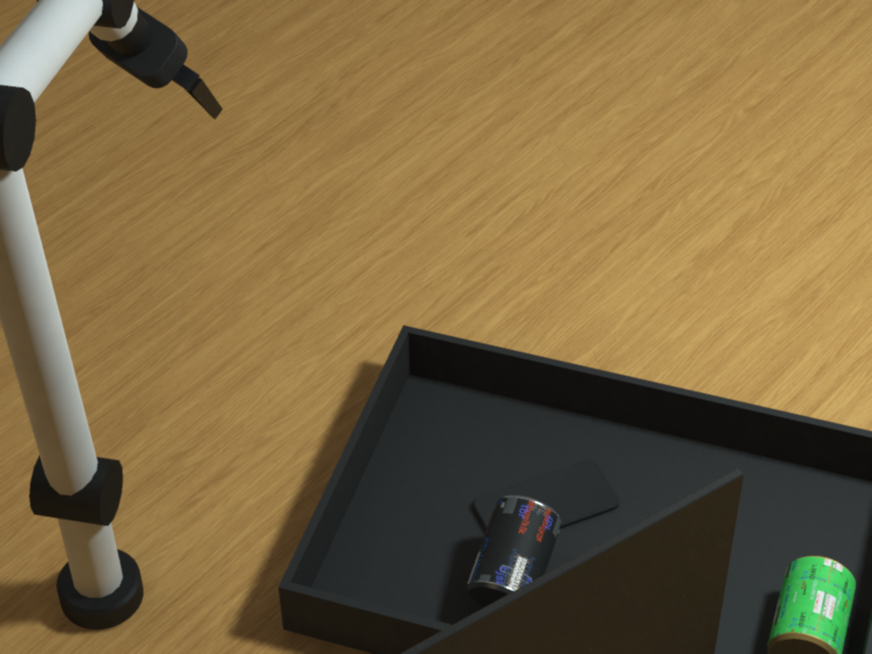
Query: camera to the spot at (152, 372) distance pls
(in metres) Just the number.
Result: 2.24
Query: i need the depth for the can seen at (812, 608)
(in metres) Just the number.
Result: 1.89
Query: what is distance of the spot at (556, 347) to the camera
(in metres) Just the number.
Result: 2.26
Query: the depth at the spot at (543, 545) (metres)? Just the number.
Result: 1.96
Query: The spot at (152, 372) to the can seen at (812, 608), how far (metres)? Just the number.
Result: 0.84
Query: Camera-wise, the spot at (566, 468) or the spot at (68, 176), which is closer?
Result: spot at (566, 468)
